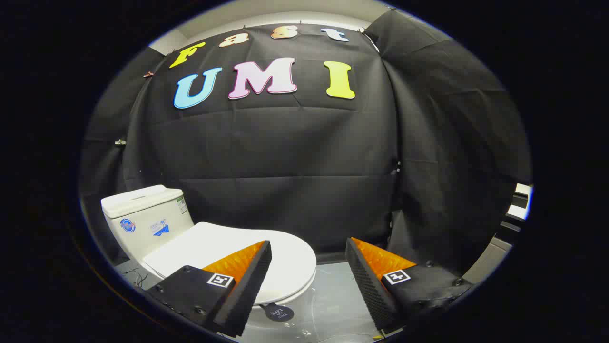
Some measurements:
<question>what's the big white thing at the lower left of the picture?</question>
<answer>it's a white toilet with its lid down.</answer>
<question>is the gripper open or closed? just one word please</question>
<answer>open</answer>
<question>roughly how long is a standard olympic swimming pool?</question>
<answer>an olympic swimming pool is 50 metres long.</answer>
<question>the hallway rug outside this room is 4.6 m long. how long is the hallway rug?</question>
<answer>4.6 m</answer>
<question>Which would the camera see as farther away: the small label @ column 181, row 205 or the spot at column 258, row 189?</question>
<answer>spot at column 258, row 189</answer>
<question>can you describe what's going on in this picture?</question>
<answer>a gripper with two black and orange fingers is held in front of a white toilet with its lid down. black fabric hangs behind it, with colourful letters reading "fast umi" stuck near the top. the view is round and curved, like it's through a fisheye lens.</answer>
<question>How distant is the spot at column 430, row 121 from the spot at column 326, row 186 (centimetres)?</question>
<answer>68</answer>
